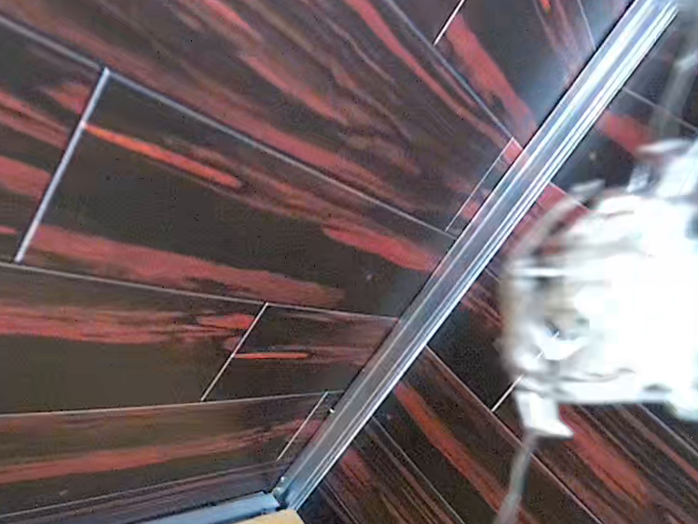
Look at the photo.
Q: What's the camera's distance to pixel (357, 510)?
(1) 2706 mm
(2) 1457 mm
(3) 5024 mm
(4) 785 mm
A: (4) 785 mm
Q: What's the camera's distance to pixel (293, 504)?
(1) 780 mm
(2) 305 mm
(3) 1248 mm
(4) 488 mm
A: (1) 780 mm
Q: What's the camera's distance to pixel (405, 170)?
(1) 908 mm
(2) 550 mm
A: (2) 550 mm
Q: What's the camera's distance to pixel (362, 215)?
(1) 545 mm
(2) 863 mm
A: (1) 545 mm
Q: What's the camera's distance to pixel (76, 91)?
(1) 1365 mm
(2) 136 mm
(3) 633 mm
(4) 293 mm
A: (4) 293 mm
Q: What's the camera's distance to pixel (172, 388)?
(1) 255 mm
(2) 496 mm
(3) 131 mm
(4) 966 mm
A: (2) 496 mm
